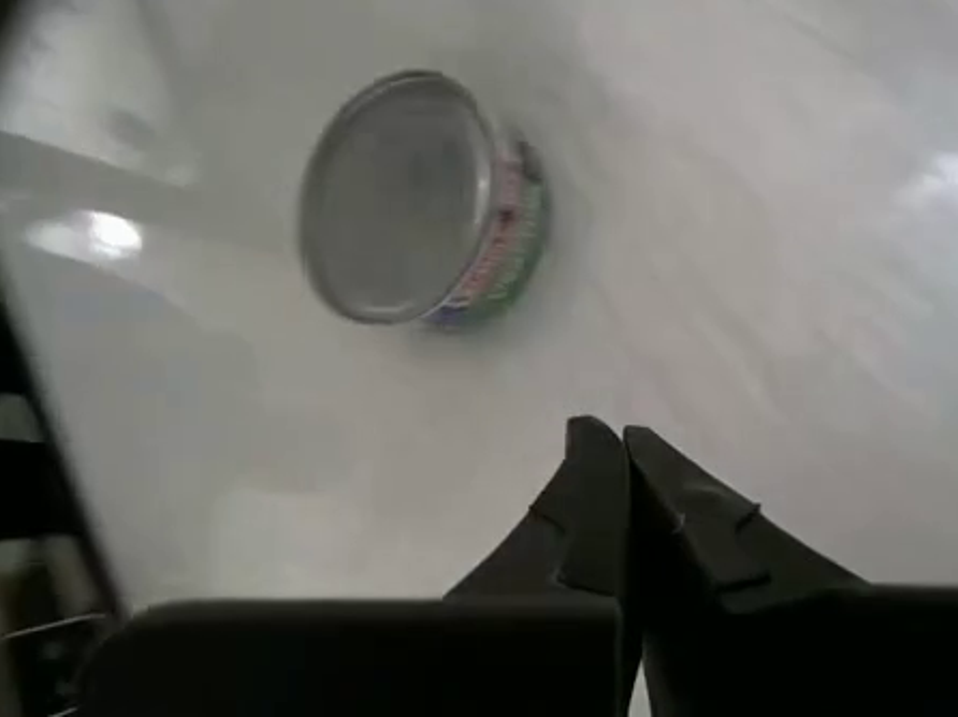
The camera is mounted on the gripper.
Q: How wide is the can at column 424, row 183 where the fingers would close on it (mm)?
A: 88 millimetres
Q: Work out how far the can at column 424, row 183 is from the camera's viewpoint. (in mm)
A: 222 millimetres
